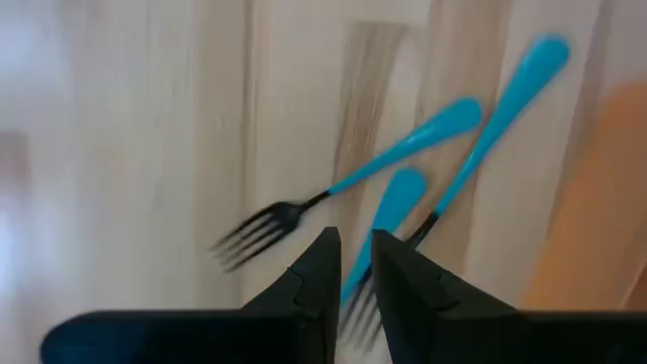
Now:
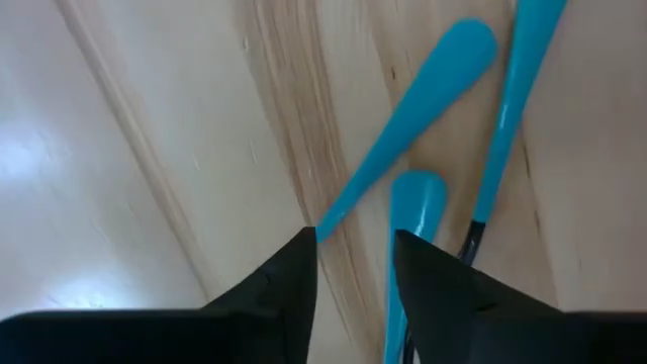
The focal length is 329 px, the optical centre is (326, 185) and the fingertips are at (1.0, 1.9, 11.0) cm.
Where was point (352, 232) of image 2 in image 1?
[358, 192]
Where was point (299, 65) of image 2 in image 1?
[372, 84]
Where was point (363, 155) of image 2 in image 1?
[384, 150]
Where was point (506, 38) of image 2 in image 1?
[489, 111]
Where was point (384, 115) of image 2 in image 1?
[407, 131]
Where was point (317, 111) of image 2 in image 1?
[370, 115]
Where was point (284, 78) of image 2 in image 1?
[360, 86]
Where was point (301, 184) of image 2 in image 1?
[340, 154]
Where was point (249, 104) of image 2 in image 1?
[331, 92]
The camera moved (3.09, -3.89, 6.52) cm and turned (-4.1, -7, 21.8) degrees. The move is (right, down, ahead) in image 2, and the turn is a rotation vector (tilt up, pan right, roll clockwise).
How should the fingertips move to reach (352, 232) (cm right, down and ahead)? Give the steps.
Same point in image 1: (358, 192)
Lens distortion: small
Corrected for the turn = (358, 192) rotated by (4.1, 7, -21.8) degrees = (394, 149)
Shift in y = 149 - 232 = -83 px
Pixels from centre = 149 - 185 = -36 px
Depth = (focal length × move down - pixels from centre × move ahead) / shift = (329 × (-3.89) - (-36) × 6.52) / (-83) = (-1279.81 - (-234.72)) / (-83) = -1045.09 / (-83) = 12.6 cm
Right of the camera = (x - centre x) × depth / focal length = (352 - 326) × 12.6 / 329 = 1.0 cm
Down from the camera = (y - centre y) × depth / focal length = (232 - 185) × 12.6 / 329 = 1.8 cm
Offset = (right, down, depth) - fingertips = (1.0, 1.8, 12.6) - (1.0, 1.9, 11.0) = (0.0, -0.1, 1.6) cm
Would closing now pinch that exact spot? maybe
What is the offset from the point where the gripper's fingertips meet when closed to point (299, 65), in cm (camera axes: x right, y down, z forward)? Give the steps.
Same point in image 1: (372, 84)
Lens distortion: small
Corrected for the turn = (372, 84) rotated by (4.1, 7, -21.8) degrees = (367, 38)
Shift in x = 367 - 299 = 68 px
Pixels from centre = 367 - 326 = 41 px
Depth = (focal length × move right - pixels from centre × move ahead) / shift = (329 × 3.09 - 41 × 6.52) / 68 = (1016.61 - 267.32) / 68 = 749.29 / 68 = 11.0 cm
Right of the camera = (x - centre x) × depth / focal length = (299 - 326) × 11.0 / 329 = -0.9 cm
Down from the camera = (y - centre y) × depth / focal length = (65 - 185) × 11.0 / 329 = -4.0 cm
Offset = (right, down, depth) - fingertips = (-0.9, -4.0, 11.0) - (1.0, 1.9, 11.0) = (-1.9, -5.9, 0.0) cm
Would closing now pinch that exact spot? no
